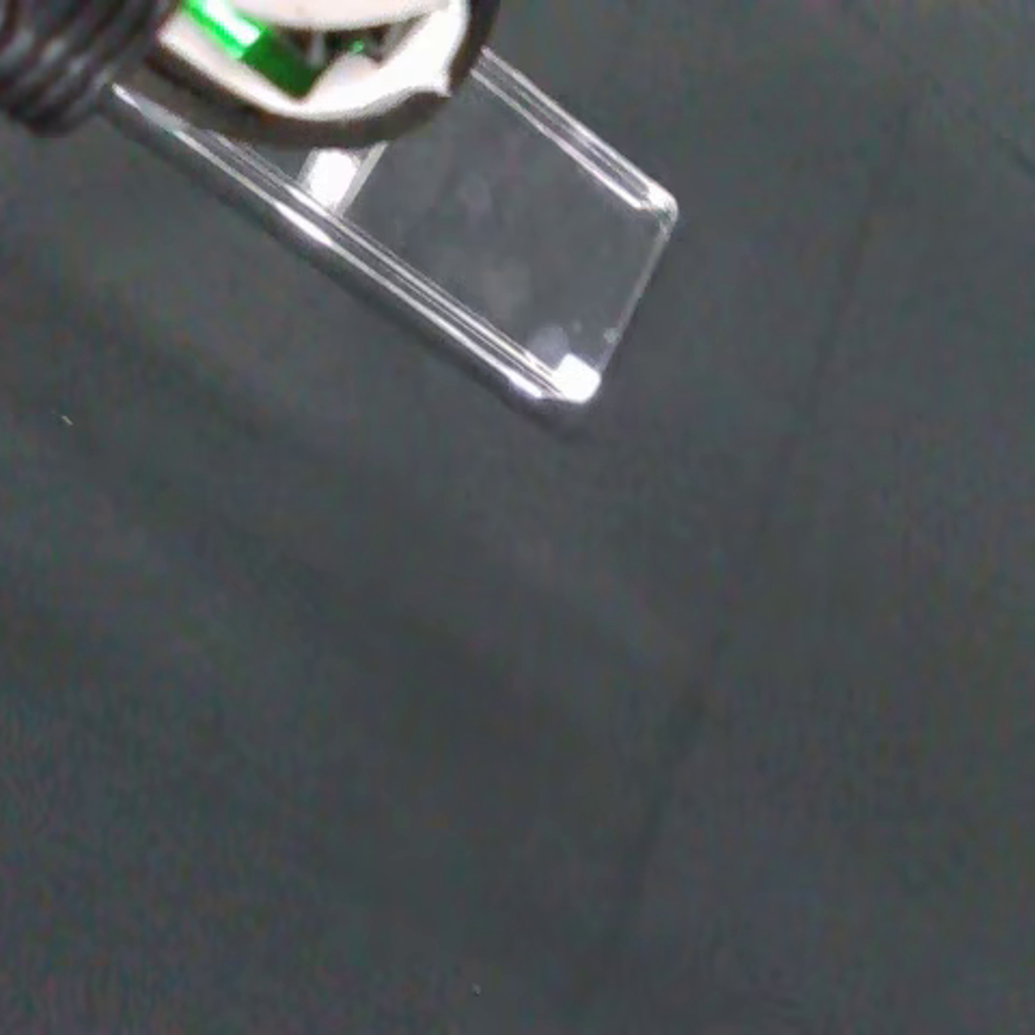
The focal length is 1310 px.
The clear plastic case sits forty-two centimetres from the camera.
